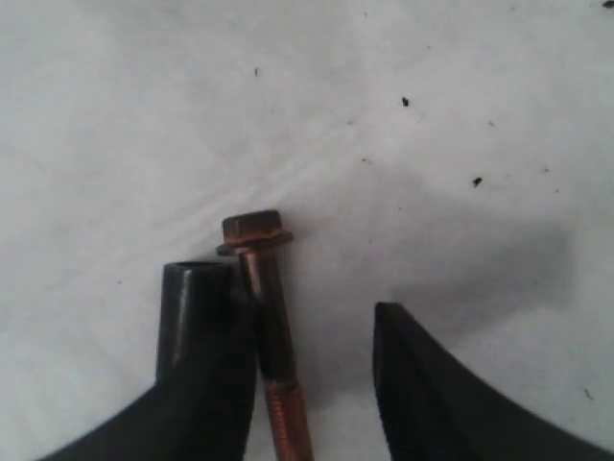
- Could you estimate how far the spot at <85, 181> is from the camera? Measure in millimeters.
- 125mm
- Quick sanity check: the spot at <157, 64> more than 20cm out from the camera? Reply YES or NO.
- NO
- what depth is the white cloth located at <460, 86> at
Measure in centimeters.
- 13.1cm
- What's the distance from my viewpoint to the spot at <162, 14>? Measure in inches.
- 5.0in
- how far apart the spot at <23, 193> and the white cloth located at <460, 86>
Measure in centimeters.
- 12.0cm
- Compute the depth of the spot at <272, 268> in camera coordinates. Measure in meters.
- 0.114m
